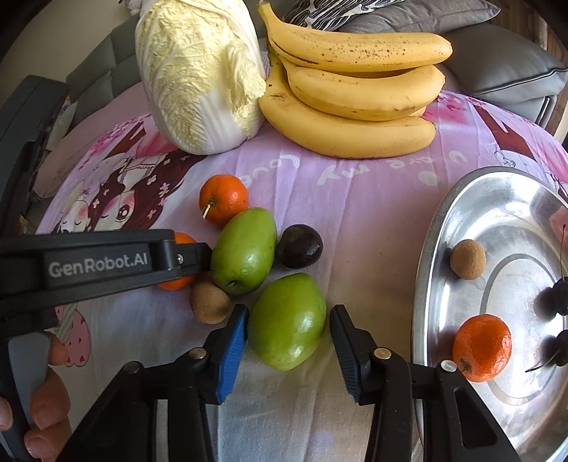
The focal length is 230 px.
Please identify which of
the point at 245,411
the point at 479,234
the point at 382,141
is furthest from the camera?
the point at 382,141

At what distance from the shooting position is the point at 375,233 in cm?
14.3

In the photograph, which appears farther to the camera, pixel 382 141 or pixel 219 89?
pixel 382 141

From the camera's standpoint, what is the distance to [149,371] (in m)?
0.062

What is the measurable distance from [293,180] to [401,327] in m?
0.131

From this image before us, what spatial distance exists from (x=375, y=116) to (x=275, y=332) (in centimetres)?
17.3

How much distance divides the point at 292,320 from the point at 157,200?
0.609 ft

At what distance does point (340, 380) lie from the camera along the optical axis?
0.100m

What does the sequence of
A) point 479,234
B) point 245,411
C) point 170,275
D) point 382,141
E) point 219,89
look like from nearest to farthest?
point 170,275
point 245,411
point 479,234
point 219,89
point 382,141

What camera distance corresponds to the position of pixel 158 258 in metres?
0.071

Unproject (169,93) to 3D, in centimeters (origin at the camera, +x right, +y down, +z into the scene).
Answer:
(-9.0, -11.1, 14.1)

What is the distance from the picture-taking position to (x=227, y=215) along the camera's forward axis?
0.503 ft

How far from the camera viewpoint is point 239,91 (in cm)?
13.1

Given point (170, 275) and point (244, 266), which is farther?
point (244, 266)

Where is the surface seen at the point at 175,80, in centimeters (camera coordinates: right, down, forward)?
(-8.0, -11.4, 12.9)

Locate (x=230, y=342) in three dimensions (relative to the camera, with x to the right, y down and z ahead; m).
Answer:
(-0.022, 0.044, 0.082)

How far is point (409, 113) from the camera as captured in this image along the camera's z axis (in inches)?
6.33

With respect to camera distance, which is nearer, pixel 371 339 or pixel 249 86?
pixel 371 339

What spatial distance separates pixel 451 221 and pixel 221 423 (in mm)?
179

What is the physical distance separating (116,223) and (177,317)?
15.1 cm

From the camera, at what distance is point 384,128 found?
168mm

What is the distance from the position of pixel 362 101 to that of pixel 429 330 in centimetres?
16.1

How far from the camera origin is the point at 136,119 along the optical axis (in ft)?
1.286
